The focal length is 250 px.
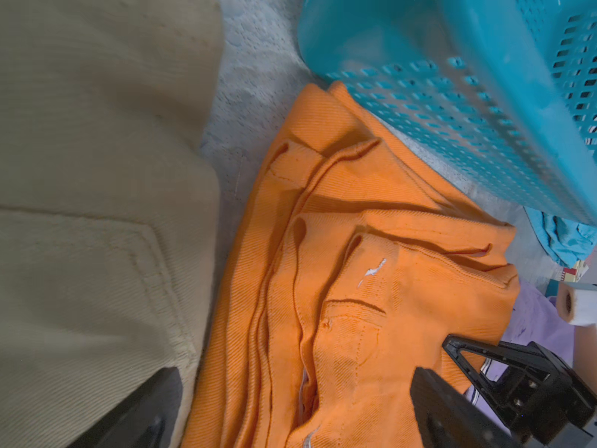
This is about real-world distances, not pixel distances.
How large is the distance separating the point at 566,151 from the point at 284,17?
0.141m

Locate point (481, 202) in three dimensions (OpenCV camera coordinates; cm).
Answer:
(19.9, -2.1, 27.0)

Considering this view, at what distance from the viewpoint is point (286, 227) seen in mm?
139

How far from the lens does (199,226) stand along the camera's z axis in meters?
0.124

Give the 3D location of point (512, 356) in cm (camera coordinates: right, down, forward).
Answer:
(20.5, 11.8, 23.3)

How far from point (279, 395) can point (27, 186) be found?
14.3cm

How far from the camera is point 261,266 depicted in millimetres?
136

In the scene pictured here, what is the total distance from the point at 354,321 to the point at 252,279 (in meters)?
0.076

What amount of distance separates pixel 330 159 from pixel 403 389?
192 millimetres

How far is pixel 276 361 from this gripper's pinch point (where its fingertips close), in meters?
0.051

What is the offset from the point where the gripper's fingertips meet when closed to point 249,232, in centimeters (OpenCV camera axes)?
(-2.7, -4.7, 3.7)

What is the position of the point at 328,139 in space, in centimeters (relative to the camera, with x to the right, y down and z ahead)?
(1.7, -4.4, 13.9)

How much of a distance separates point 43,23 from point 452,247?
10.48 inches

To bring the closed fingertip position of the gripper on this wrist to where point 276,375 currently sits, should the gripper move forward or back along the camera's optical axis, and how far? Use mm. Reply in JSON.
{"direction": "forward", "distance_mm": 46}

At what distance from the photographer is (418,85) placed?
0.333 feet

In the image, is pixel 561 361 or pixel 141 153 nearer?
pixel 141 153

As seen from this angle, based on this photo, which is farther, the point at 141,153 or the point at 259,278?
the point at 259,278

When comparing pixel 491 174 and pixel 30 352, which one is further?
pixel 491 174

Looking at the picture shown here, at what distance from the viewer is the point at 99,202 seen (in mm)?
101

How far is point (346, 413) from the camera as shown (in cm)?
17.2

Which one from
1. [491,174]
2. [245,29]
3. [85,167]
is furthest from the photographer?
[491,174]

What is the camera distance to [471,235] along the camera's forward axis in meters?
0.218

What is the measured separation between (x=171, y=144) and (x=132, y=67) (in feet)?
0.093

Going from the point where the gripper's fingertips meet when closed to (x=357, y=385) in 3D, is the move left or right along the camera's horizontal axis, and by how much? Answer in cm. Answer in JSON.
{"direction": "right", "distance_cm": 4.0}

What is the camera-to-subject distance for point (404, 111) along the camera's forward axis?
13.5 centimetres

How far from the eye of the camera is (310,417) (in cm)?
15.3

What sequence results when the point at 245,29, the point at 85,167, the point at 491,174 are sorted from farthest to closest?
the point at 491,174 > the point at 245,29 > the point at 85,167
